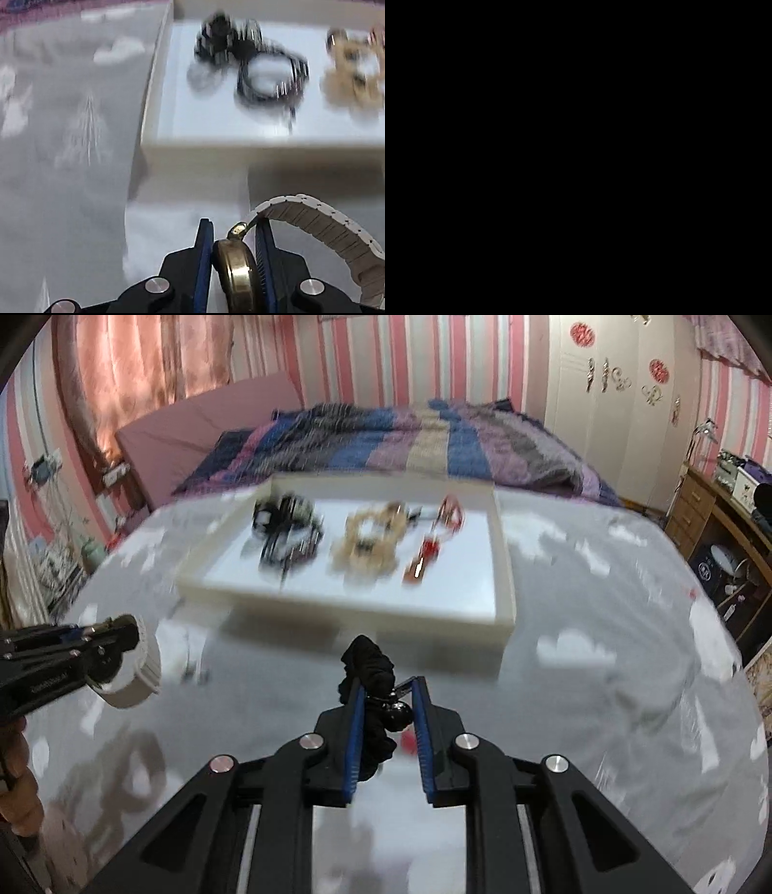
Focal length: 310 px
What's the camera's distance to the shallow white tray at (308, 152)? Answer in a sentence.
The distance from the camera to the shallow white tray at (308, 152) is 0.212 metres.
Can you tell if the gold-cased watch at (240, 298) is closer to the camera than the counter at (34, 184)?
Yes.
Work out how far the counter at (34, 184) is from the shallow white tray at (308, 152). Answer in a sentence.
The distance of the counter at (34, 184) from the shallow white tray at (308, 152) is about 0.221 metres.
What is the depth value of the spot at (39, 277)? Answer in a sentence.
Looking through the camera, the spot at (39, 277) is about 0.188 metres away.
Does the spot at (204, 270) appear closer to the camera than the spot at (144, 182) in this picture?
Yes.
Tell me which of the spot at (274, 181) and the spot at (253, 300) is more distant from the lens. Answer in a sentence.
When the spot at (274, 181) and the spot at (253, 300) are compared by camera distance, the farther is the spot at (274, 181).
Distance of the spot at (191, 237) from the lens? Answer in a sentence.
Looking through the camera, the spot at (191, 237) is about 0.203 metres away.
